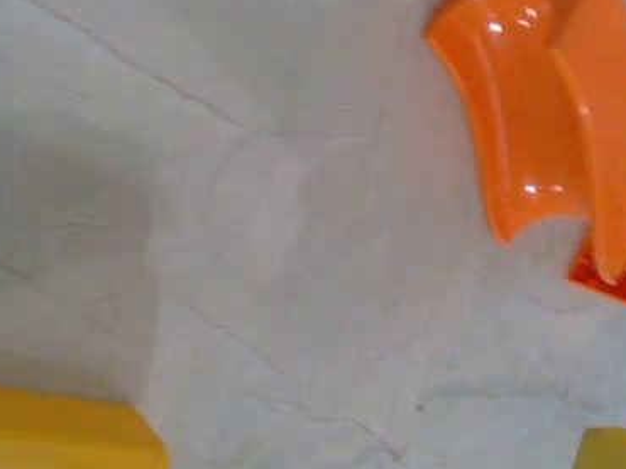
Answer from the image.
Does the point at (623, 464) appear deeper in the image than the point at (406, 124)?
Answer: Nope.
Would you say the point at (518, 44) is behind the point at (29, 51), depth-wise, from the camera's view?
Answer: Yep.
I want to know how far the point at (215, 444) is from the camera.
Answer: It's roughly 14 cm from the lens.
